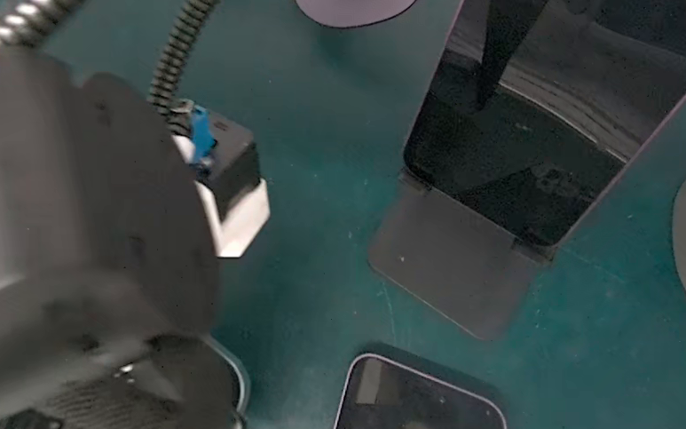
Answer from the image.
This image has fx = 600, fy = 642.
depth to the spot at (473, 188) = 11.3 inches
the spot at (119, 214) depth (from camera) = 3.8 inches
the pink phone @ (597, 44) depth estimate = 8.5 inches
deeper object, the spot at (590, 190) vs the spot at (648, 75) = the spot at (590, 190)
